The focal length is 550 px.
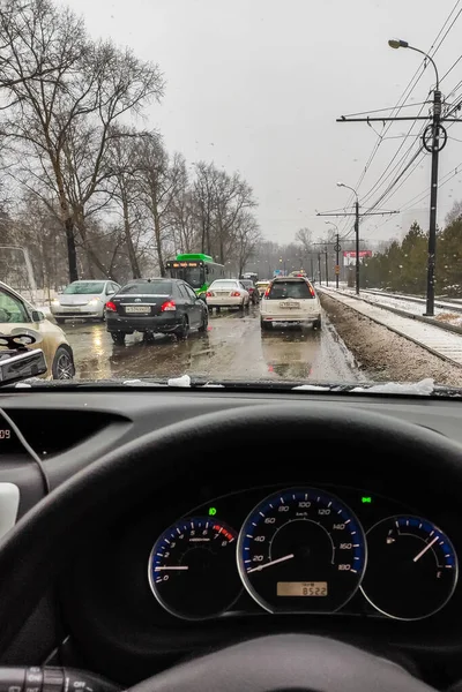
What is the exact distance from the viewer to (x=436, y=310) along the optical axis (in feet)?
68.0

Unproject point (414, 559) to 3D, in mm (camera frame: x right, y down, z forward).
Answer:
(492, 576, 1490)

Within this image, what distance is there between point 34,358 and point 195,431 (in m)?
1.70

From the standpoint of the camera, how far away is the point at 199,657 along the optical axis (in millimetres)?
1254

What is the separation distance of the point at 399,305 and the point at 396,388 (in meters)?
24.8

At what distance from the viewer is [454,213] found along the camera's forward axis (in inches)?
1825

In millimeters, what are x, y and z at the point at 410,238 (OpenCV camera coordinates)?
(15630, -9398, 48281)

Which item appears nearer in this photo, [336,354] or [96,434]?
[96,434]

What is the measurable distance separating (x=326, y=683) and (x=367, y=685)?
0.09 metres

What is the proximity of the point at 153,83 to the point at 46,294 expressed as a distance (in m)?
18.0

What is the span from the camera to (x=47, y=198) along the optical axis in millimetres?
31156

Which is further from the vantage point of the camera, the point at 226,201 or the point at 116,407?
the point at 226,201

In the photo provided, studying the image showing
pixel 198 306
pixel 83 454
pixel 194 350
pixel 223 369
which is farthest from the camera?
pixel 198 306

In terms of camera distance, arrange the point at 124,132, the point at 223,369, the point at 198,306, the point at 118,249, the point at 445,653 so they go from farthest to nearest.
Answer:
the point at 118,249, the point at 124,132, the point at 198,306, the point at 223,369, the point at 445,653

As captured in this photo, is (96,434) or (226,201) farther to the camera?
(226,201)

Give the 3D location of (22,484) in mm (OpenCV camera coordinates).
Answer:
(-688, 460, 1832)

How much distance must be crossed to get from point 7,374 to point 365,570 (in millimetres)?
1761

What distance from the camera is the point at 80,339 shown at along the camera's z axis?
14.1 metres

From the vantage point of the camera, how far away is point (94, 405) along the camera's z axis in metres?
2.22

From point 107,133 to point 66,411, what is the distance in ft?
104

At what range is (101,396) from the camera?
2.44m

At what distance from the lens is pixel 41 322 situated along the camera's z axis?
6215 mm

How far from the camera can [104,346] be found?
12.6 metres
